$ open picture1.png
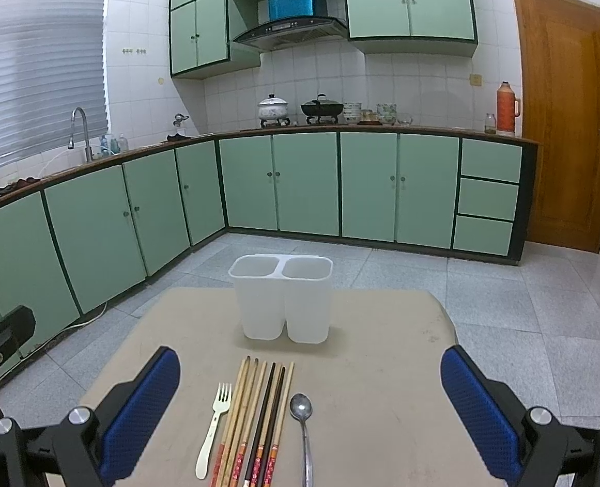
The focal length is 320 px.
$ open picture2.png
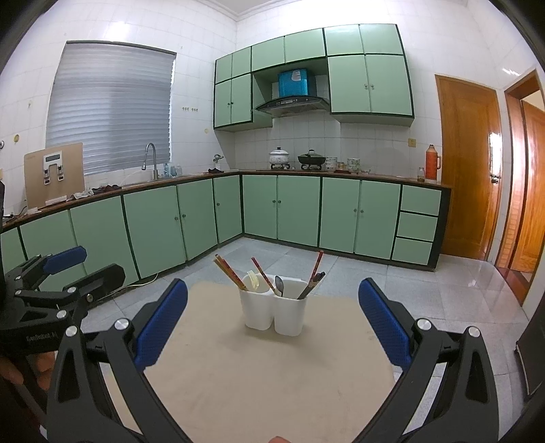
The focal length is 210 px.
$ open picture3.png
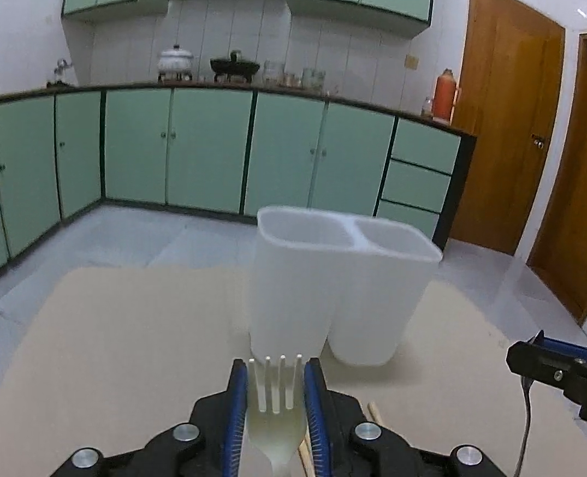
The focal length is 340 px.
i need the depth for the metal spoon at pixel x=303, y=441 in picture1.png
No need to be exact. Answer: 0.3 m.
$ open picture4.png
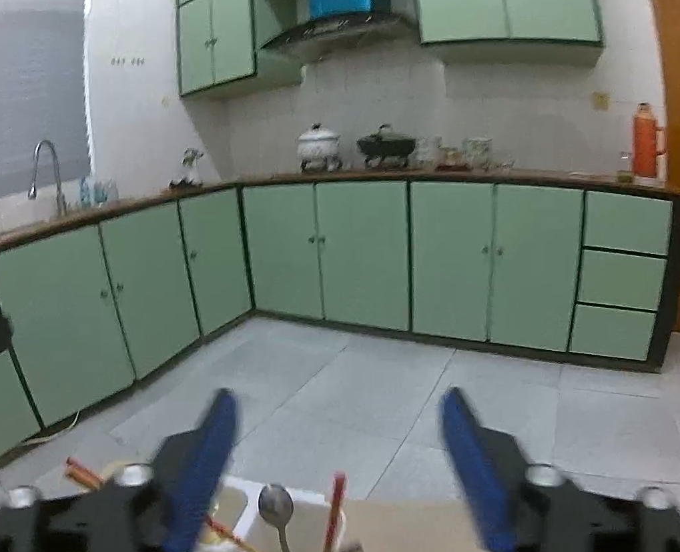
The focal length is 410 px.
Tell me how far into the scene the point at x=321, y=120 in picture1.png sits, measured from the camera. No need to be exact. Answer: 2.1 m.
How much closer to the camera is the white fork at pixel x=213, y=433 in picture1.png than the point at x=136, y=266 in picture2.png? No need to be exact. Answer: 1.0 m.
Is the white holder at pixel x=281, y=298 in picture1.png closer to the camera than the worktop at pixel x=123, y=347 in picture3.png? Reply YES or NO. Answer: NO.
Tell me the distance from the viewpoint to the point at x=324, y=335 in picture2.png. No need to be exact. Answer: 0.4 m.
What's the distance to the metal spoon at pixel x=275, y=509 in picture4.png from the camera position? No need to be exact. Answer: 0.3 m.
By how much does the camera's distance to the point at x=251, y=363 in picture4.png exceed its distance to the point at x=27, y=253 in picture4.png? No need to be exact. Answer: 0.7 m.
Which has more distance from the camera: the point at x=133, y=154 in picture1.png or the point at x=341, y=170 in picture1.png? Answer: The point at x=341, y=170 in picture1.png.
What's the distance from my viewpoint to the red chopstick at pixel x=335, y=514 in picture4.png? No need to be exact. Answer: 0.2 m.
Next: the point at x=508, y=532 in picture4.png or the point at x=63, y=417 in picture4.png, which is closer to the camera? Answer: The point at x=508, y=532 in picture4.png.
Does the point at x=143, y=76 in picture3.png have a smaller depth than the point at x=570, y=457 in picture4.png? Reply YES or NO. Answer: NO.
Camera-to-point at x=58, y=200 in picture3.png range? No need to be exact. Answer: 1.4 m.
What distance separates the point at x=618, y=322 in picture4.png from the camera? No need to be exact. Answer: 1.4 m.
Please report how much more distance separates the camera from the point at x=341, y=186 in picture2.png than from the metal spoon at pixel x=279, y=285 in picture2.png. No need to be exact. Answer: 1.3 m.
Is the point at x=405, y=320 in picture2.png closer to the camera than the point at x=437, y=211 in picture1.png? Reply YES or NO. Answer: YES.
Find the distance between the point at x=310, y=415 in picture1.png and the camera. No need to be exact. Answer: 0.4 m.
